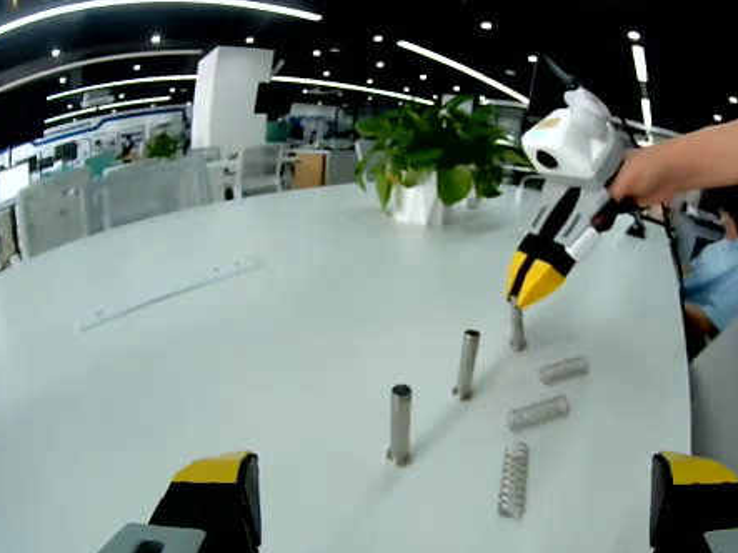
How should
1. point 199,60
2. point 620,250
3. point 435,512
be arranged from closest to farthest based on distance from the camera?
1. point 435,512
2. point 620,250
3. point 199,60

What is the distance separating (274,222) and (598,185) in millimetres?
668

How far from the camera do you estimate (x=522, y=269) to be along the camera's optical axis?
12.10 inches

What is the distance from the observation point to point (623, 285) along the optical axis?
0.499m

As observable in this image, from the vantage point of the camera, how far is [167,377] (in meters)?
0.272

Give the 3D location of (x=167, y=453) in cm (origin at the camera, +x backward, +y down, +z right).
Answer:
(-19.6, 11.5, -14.9)

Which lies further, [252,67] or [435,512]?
[252,67]

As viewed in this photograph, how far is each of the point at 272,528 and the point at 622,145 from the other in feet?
1.278

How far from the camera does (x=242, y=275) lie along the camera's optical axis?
487mm

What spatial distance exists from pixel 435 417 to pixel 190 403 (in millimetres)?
194

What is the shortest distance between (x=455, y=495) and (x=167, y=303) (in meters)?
0.397

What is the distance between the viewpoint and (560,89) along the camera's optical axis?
1577 millimetres

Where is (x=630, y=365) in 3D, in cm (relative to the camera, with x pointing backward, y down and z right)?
(-28.5, 9.0, 26.9)

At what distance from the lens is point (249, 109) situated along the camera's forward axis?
531.1cm

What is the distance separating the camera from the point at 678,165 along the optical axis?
0.684 ft

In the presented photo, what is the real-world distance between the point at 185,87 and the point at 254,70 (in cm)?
157.4

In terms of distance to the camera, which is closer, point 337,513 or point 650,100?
point 337,513

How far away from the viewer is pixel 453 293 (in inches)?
17.32

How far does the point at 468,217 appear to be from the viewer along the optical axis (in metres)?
0.901

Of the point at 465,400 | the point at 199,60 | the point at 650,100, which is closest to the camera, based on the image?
the point at 465,400

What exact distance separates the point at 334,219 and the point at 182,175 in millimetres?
594

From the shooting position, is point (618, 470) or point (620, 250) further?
point (620, 250)

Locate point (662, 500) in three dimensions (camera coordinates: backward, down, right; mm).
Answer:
(-56, 61, 76)
